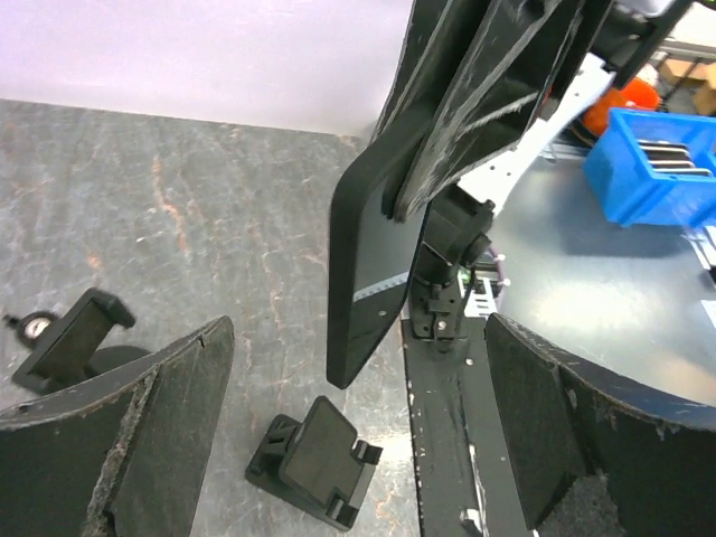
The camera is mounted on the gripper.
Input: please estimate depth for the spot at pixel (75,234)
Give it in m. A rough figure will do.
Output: 0.53
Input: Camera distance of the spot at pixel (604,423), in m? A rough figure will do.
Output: 0.08
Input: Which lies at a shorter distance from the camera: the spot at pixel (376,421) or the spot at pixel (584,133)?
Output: spot at pixel (376,421)
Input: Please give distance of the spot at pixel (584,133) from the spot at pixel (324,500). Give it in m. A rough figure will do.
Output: 0.76
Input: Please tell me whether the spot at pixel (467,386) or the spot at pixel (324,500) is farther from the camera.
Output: spot at pixel (467,386)
